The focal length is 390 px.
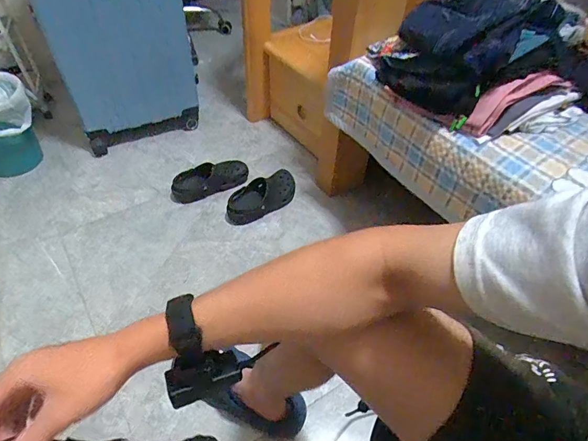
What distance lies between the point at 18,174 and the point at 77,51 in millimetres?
462

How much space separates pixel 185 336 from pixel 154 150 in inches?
45.17

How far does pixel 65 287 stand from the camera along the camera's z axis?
984 mm

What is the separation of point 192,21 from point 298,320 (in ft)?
7.379

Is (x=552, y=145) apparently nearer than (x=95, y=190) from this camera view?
Yes

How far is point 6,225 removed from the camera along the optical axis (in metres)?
1.139

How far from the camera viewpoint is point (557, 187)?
67.7 centimetres

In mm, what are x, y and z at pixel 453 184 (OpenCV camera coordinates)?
(300, -66, 765)

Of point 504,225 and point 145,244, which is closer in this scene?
point 504,225

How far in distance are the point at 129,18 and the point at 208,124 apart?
0.423 m

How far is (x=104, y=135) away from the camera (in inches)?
54.16

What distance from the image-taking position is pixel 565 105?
0.811 metres

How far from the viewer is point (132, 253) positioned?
105.4 cm

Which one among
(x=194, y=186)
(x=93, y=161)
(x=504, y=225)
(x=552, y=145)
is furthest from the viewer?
(x=93, y=161)

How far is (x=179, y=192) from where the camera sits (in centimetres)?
117.5

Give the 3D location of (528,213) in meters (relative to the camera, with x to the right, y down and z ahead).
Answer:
(0.149, -0.004, 0.259)

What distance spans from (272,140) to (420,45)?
2.322ft

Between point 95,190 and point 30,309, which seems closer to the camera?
point 30,309

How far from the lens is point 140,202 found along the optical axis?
1199 millimetres

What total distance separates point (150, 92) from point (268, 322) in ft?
4.115

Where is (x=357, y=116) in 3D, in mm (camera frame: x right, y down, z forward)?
(141, -232, 909)

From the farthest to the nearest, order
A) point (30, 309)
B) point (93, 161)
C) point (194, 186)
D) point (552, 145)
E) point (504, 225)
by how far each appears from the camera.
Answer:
point (93, 161), point (194, 186), point (30, 309), point (552, 145), point (504, 225)

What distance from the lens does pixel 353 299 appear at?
12.91 inches
